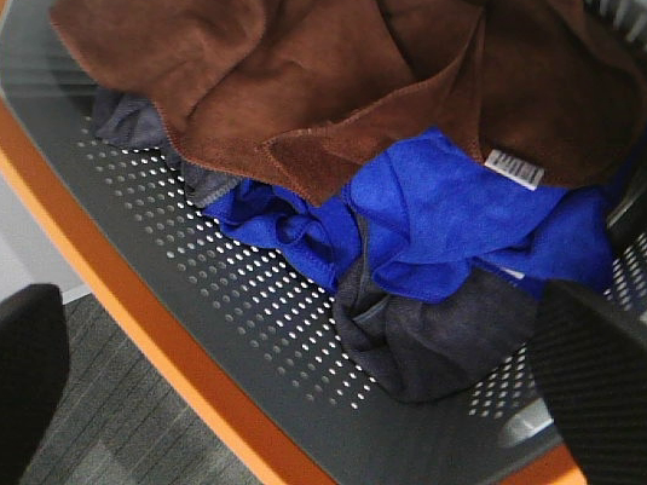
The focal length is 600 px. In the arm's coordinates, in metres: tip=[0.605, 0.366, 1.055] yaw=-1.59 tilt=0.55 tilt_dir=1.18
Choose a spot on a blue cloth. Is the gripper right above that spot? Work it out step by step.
Blue cloth: pixel (446, 206)
Spot straight below the gripper: (502, 170)
Offset right in the picture ≈ -0.033 m
Offset up in the picture ≈ -0.029 m
Picture right, in the arm's axes = (cos(yaw), sin(yaw)) = (cos(-1.59), sin(-1.59)) = (-0.019, -1.000)
Picture up, in the arm's axes = (-sin(yaw), cos(yaw)) = (1.000, -0.019)
Move = offset right * picture right + offset up * picture up = -0.033 * (-0.019, -1.000) + (-0.029) * (1.000, -0.019) = (-0.028, 0.034) m
New position = tip + move = (0.605, 0.366) + (-0.028, 0.034) = (0.577, 0.400) m
Distance to move = sqrt((-0.028)^2 + 0.034^2) = 0.044 m
Lined up (within 0.02 m)? 0.044 >= 0.02, so no
